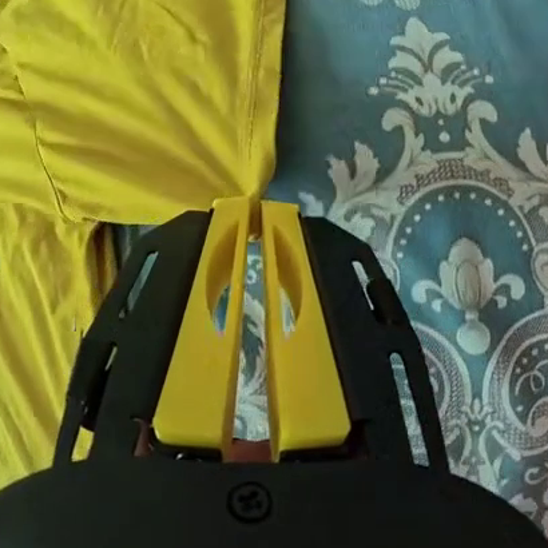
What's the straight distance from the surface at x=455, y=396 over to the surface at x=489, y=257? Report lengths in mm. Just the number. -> 94
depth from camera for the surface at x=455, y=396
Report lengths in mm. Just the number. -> 233
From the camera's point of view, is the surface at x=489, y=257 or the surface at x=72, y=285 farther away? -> surface at x=72, y=285
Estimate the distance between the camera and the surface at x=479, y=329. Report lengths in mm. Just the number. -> 223
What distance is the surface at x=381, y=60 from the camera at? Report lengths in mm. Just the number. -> 238
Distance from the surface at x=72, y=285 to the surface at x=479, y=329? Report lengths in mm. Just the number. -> 333
